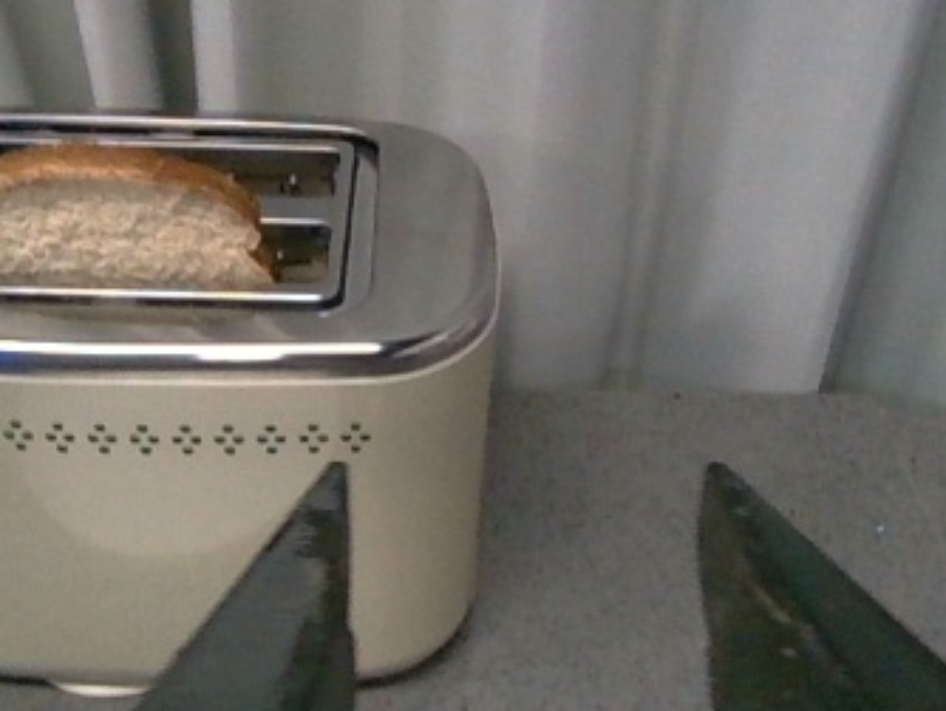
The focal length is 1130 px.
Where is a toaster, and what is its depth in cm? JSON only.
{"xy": [46, 465], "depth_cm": 36.3}
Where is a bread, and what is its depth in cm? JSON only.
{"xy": [77, 213], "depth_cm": 35.1}
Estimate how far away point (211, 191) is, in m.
0.345
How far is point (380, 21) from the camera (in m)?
0.556
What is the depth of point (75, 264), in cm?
36.5
